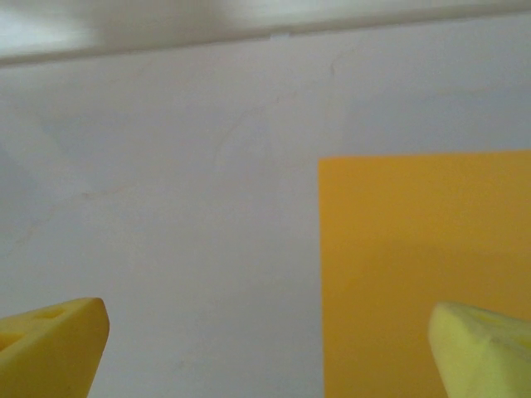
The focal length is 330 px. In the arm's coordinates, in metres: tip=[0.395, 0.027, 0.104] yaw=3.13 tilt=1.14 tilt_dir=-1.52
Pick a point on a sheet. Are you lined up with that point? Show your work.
Sheet: at (423, 264)
Spot straight below the gripper: (291, 376)
Error right in the picture ≈ 0.079 m
Error up in the picture ≈ 0.056 m
Picture right, in the arm's axes = (cos(yaw), sin(yaw)) = (cos(3.13), sin(3.13)) = (-1.000, 0.012)
Picture up, in the arm's axes = (-sin(yaw), cos(yaw)) = (-0.012, -1.000)
Move = error right · picture right + error up · picture up = 0.079 · (-1.000, 0.012) + 0.056 · (-0.012, -1.000) = (-0.080, -0.055) m
Target = tip + move = (0.395, 0.027) + (-0.080, -0.055) = (0.315, -0.028) m
Length of the move = √((-0.080)² + (-0.055)²) = 0.097 m
Lined up (within 0.02 m)? 0.097 ≥ 0.02, so no
